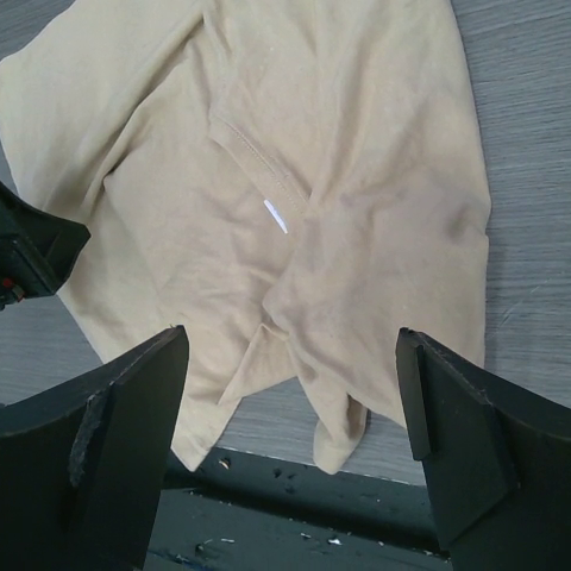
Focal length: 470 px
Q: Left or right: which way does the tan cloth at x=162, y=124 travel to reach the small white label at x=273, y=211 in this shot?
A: right
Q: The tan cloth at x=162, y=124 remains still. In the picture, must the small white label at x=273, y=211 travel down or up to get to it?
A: up
